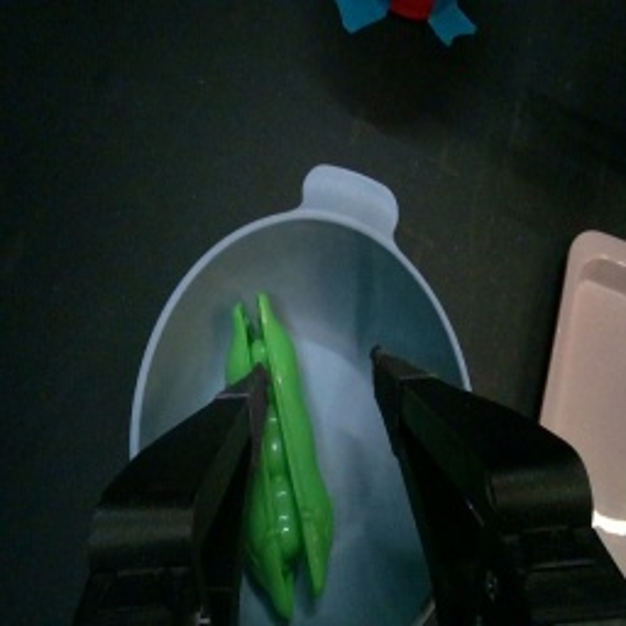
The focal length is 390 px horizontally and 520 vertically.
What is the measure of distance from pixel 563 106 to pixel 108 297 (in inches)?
11.57

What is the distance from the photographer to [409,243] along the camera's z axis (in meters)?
0.221

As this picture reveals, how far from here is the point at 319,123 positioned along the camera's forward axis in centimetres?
23.5

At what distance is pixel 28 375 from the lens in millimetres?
193

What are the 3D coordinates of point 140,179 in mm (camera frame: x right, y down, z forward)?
(-100, -59, 219)

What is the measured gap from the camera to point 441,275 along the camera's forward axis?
218 millimetres

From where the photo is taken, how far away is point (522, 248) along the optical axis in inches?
8.86

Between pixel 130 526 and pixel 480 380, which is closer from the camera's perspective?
pixel 130 526

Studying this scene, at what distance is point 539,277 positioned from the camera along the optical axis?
22.2 cm

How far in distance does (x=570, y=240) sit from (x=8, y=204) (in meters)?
0.326

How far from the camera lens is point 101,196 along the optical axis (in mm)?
216

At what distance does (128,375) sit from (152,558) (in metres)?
0.144

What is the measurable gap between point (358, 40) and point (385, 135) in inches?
2.23

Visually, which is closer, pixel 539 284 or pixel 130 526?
pixel 130 526

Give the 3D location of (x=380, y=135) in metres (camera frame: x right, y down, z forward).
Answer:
(0.041, -0.083, 0.235)

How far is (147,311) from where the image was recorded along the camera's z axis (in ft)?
0.667

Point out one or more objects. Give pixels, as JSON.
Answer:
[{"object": "pale bowl", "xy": [370, 270]}, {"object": "peas", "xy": [284, 453]}]

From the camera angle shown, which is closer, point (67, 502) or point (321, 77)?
point (67, 502)
